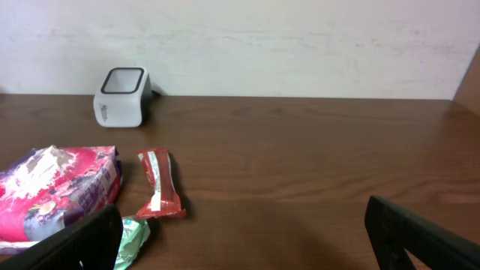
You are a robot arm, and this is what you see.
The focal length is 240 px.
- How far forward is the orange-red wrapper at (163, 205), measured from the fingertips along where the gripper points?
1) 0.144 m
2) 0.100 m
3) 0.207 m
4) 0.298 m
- 1
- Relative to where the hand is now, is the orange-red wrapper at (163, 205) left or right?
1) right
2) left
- 2
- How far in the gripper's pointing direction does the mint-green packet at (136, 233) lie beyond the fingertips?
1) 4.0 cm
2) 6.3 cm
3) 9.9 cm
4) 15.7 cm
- 3
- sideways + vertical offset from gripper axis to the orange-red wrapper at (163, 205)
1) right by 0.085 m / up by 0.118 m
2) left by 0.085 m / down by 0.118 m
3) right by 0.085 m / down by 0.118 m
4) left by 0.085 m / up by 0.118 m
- 2
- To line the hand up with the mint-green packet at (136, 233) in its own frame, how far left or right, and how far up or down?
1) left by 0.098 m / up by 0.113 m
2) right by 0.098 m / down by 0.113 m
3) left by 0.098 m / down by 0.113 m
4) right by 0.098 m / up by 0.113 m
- 3
